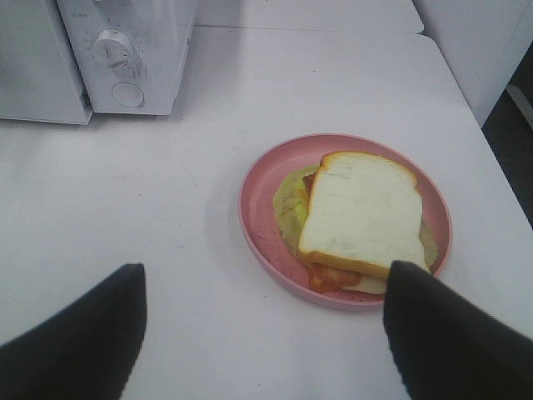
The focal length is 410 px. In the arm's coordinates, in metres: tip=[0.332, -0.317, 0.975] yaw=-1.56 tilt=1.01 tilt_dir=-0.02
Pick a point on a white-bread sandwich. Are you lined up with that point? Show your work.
White-bread sandwich: pixel (362, 218)
Where the gripper would land, going straight down: below the picture
Offset right in the picture ≈ 0.104 m
Offset up in the picture ≈ 0.155 m
Picture right, in the arm's axes = (cos(yaw), sin(yaw)) = (cos(-1.56), sin(-1.56)) = (0.011, -1.000)
Picture up, in the arm's axes = (-sin(yaw), cos(yaw)) = (1.000, 0.011)
Move = offset right × picture right + offset up × picture up = 0.104 × (0.011, -1.000) + 0.155 × (1.000, 0.011) = (0.156, -0.102) m
Goal = tip + move = (0.332, -0.317) + (0.156, -0.102) = (0.488, -0.419) m
Distance to move = √(0.156² + (-0.102)²) = 0.186 m
Lined up (within 0.02 m)? 0.186 ≥ 0.02, so no
